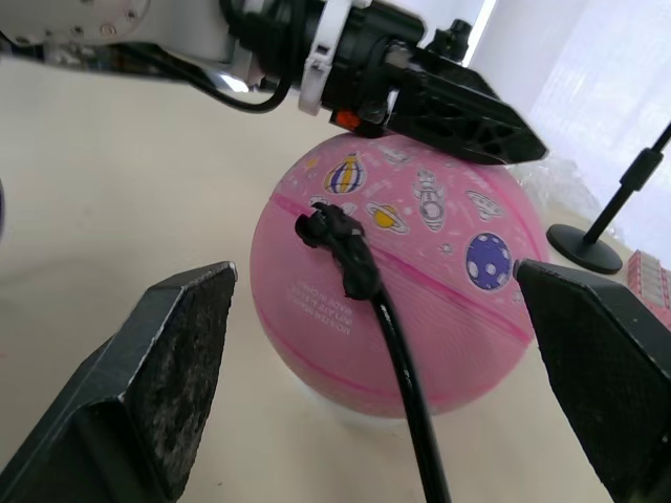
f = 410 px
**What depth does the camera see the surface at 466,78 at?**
about 0.189 metres

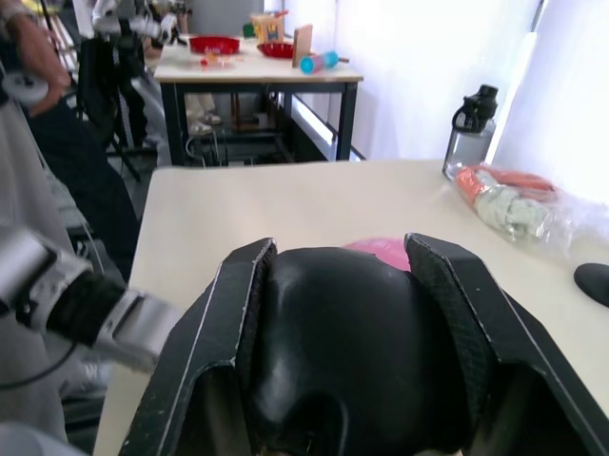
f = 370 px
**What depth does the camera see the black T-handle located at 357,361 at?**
about 0.064 metres

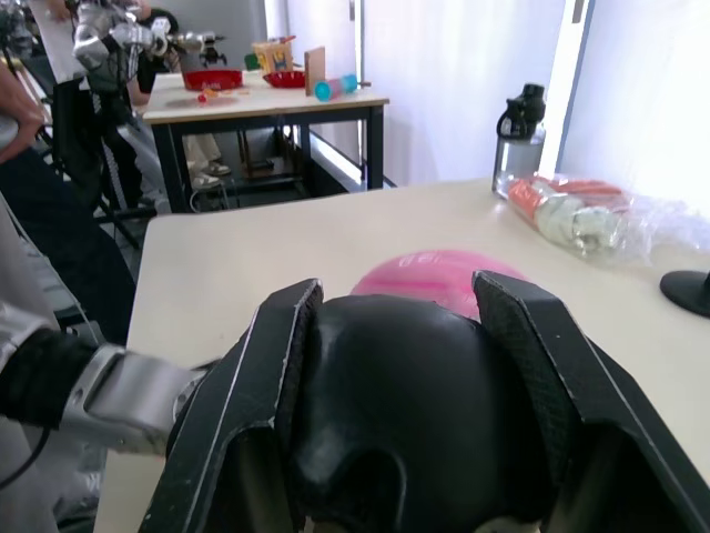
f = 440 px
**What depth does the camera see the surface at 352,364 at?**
about 0.069 metres

